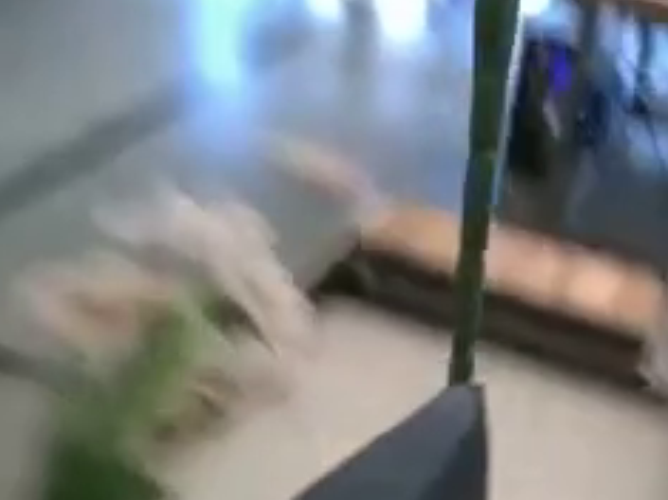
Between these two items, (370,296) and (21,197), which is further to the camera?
(21,197)

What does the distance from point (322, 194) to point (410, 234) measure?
69.85 inches

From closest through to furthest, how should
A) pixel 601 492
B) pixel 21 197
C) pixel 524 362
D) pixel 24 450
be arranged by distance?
pixel 601 492 → pixel 524 362 → pixel 24 450 → pixel 21 197

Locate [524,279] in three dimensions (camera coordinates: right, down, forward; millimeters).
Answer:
(183, 29, 871)

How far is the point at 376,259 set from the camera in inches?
34.10

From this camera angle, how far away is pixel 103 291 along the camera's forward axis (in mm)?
335

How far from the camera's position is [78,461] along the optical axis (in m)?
0.33

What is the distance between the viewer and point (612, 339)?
79.5 cm

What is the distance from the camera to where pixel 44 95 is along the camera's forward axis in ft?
9.92

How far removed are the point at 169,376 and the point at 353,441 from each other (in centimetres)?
37.5

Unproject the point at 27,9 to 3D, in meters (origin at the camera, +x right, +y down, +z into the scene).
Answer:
(-1.040, -0.841, 3.570)

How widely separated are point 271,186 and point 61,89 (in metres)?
0.81

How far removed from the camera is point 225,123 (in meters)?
2.99

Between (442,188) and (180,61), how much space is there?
1.10 meters

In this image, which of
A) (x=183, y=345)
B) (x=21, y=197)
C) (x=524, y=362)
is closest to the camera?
(x=183, y=345)

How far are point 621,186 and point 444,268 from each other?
201.4cm

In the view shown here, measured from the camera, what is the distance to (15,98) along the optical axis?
2990mm

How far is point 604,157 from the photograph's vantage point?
2.87m

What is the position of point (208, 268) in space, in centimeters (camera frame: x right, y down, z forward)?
(-4.1, 0.7, 33.4)

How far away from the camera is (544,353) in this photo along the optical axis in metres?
0.78

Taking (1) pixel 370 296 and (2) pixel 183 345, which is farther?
(1) pixel 370 296

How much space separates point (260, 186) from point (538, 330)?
194.4cm

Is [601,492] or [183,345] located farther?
[601,492]
